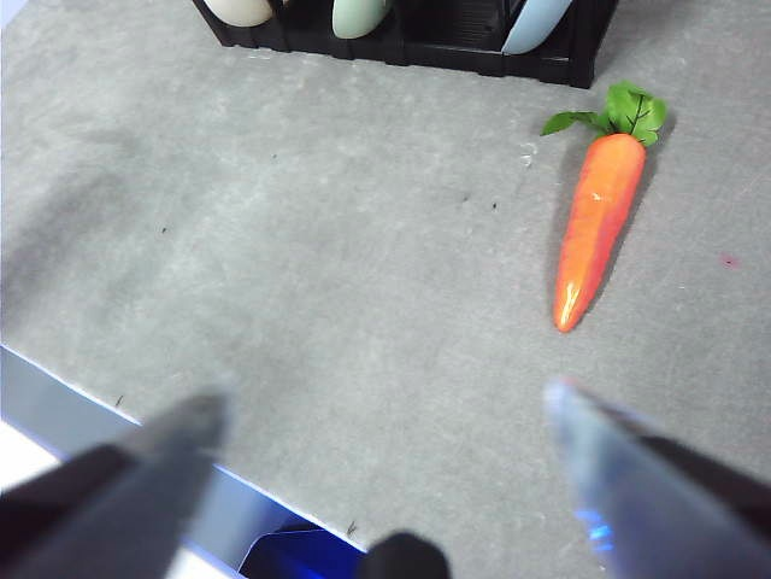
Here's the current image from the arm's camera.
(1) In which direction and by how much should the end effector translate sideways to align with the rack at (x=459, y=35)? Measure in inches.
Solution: Around 2.3 inches right.
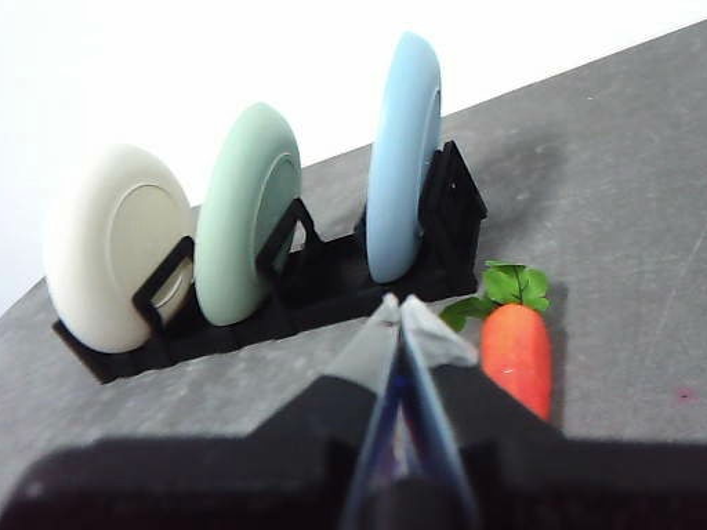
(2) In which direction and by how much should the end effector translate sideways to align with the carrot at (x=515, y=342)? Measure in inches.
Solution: Around 2.6 inches right.
